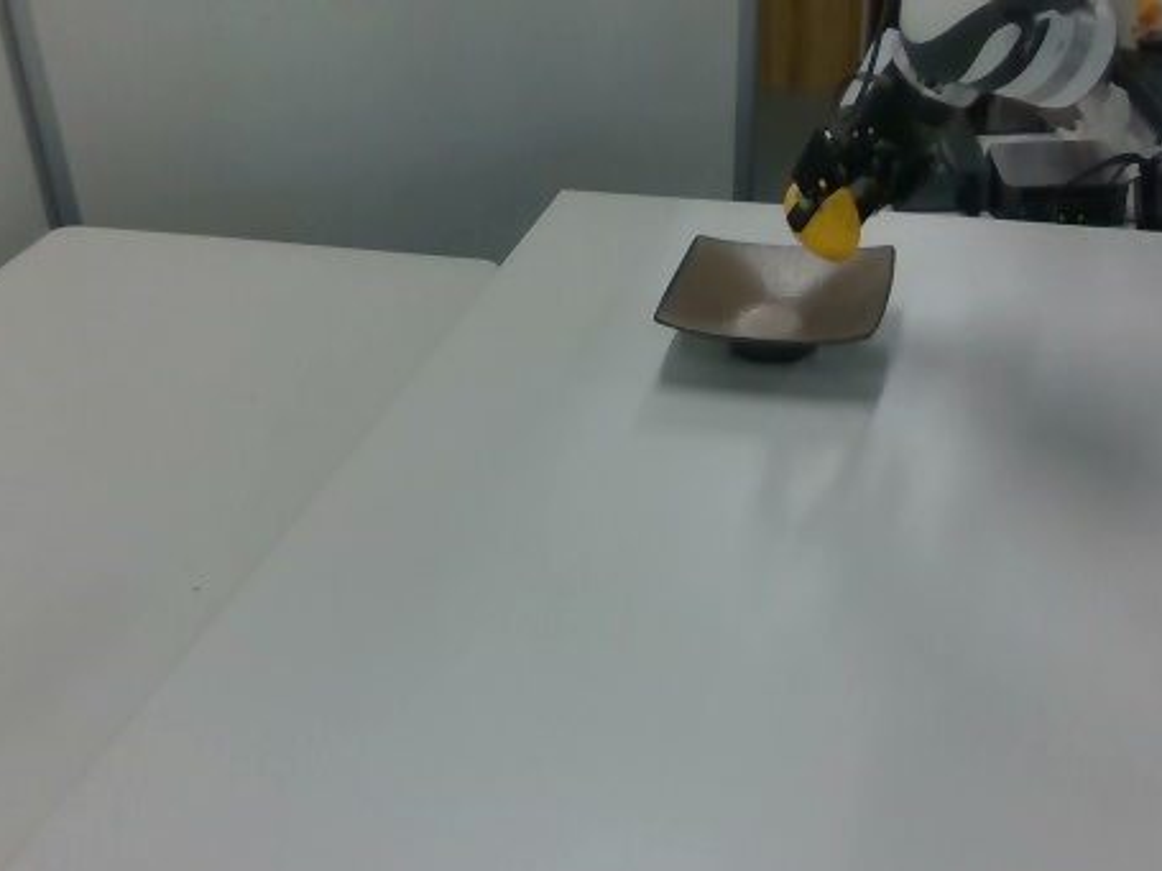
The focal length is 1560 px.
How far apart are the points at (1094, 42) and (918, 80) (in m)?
0.161
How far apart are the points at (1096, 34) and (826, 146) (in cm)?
25.0
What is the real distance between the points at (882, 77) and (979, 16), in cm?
22.1
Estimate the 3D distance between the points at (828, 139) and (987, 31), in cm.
24.1
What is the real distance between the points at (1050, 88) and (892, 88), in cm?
17.3
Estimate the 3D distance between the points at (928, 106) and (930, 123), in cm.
1.6
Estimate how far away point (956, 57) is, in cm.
118.9
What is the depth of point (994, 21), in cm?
115.5
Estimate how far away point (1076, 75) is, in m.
1.225
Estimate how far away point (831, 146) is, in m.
1.392
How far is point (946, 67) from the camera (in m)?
1.198
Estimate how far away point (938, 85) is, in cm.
133.3
